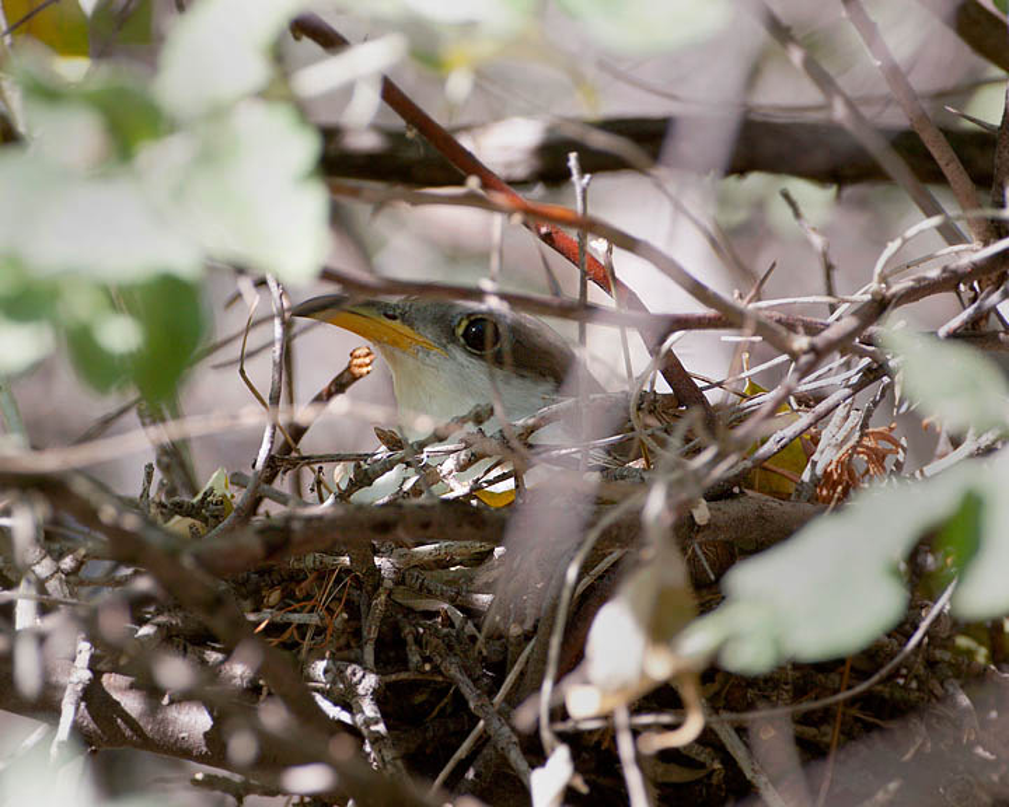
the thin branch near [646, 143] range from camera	38.9 centimetres
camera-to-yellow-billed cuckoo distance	36.6 centimetres
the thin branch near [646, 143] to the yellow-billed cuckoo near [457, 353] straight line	7.3 centimetres
